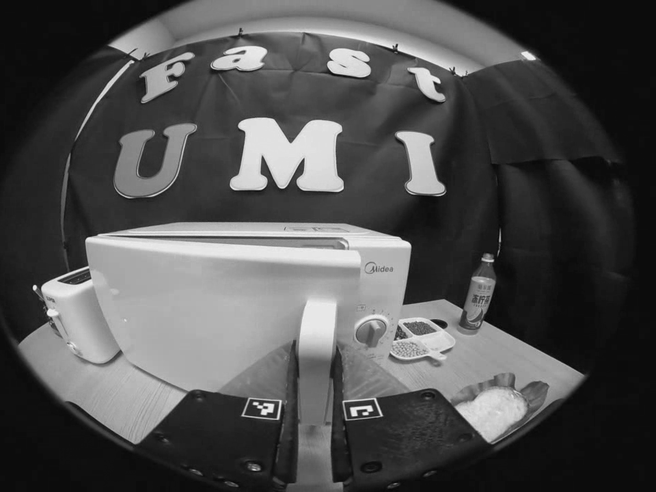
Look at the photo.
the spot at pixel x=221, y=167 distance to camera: 53 centimetres
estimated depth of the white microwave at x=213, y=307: 14 centimetres
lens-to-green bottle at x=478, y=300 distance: 38 centimetres
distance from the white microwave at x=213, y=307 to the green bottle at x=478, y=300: 49 centimetres
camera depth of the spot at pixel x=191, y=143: 49 centimetres
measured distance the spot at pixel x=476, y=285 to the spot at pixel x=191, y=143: 86 centimetres
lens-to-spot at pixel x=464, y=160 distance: 66 centimetres
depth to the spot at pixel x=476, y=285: 39 centimetres
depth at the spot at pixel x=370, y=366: 11 centimetres
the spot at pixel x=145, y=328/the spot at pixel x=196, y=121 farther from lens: the spot at pixel x=196, y=121
